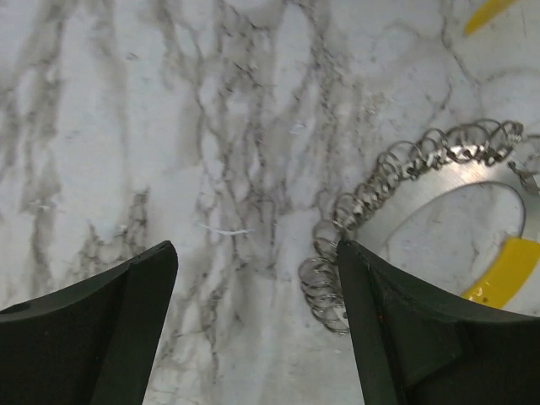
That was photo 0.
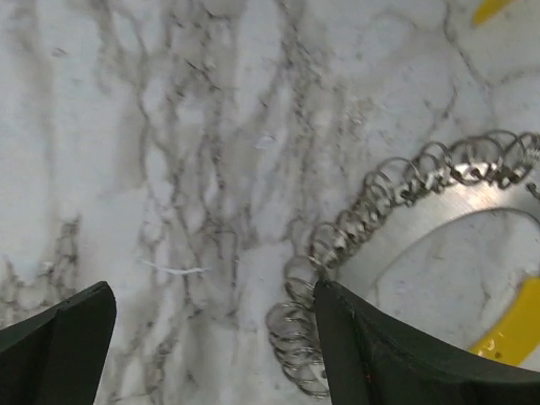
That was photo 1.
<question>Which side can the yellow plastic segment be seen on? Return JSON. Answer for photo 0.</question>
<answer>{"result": "right"}</answer>
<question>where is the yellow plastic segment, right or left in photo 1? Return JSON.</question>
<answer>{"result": "right"}</answer>
